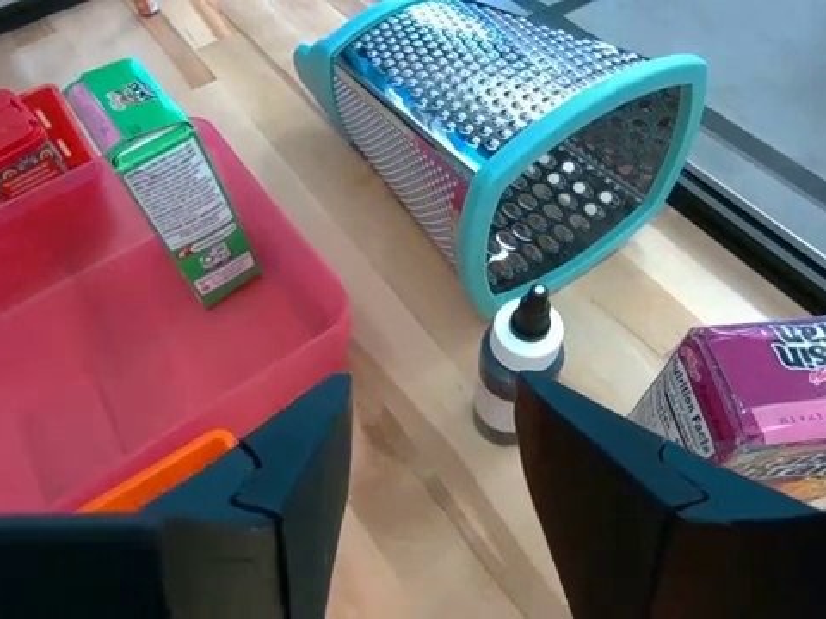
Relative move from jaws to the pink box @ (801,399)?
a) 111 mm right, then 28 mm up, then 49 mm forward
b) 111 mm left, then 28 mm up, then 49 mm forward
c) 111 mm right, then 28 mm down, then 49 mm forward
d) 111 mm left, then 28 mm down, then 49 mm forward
c
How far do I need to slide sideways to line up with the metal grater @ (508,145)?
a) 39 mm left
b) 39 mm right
b
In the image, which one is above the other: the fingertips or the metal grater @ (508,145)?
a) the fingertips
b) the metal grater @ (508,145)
b
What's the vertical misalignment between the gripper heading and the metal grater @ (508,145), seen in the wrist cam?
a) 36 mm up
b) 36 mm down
a
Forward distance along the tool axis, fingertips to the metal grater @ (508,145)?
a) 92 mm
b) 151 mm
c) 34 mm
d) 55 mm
b
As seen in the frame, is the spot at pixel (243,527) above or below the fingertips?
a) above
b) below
b
